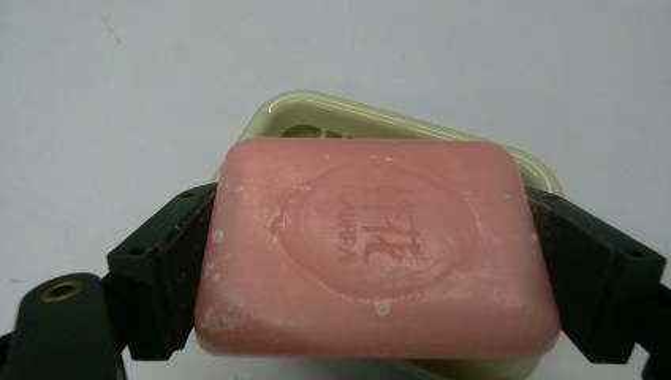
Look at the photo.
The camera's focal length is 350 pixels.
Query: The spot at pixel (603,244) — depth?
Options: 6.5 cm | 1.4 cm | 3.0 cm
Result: 6.5 cm
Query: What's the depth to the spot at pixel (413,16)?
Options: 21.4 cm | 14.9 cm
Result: 21.4 cm
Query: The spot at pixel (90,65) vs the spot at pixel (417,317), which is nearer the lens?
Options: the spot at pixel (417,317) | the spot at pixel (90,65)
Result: the spot at pixel (417,317)
